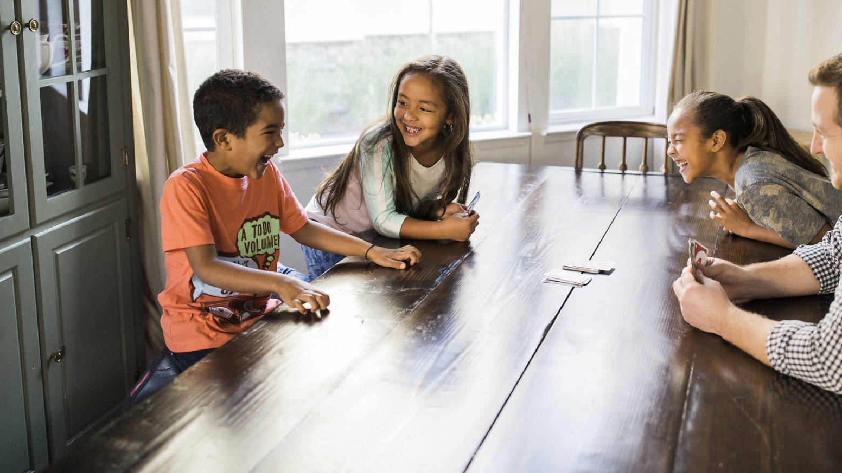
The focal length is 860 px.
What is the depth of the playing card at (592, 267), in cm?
202.5
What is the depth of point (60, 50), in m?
2.387
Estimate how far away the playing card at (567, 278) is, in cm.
194.8
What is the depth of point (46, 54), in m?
2.328
